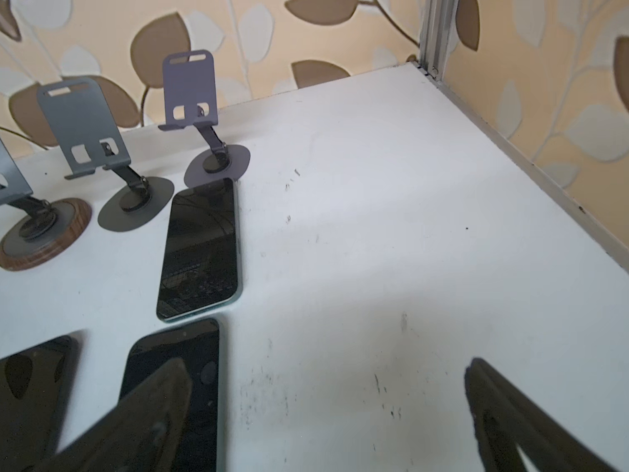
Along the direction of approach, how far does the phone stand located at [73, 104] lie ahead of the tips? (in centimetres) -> 22.6 centimetres
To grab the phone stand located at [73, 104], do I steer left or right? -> Left
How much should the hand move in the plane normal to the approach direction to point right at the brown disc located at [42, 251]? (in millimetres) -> 293 millimetres to the left, 76 millimetres down
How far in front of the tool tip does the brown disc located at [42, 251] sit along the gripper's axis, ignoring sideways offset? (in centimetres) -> 18.6 centimetres
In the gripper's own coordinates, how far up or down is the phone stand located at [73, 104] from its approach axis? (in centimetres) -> 5.5 centimetres up
